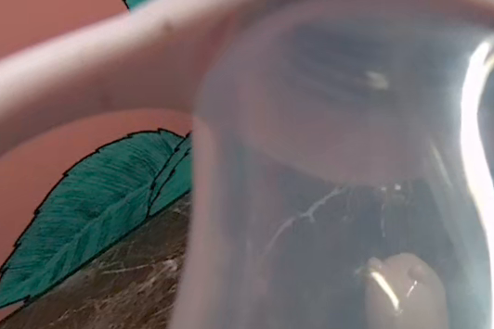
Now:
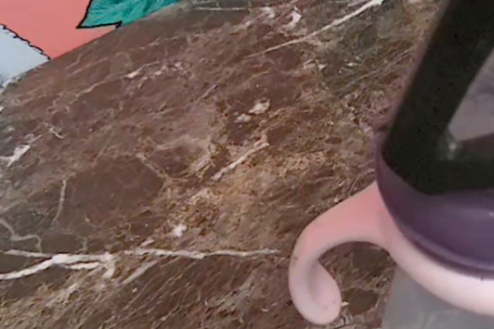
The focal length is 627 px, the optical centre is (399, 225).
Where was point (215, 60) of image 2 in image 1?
[124, 324]
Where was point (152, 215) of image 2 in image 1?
out of view
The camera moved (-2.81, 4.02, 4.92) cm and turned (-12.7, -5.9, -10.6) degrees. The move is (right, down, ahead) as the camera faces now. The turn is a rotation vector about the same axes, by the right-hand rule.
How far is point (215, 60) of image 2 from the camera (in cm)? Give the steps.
Same point in image 1: (124, 324)
Lens distortion: small, but non-square pixels can throw off triangulation
Depth ~ 46.7 cm
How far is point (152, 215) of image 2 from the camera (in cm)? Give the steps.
Same point in image 1: out of view, so can't triangulate
Depth ~ 36.5 cm
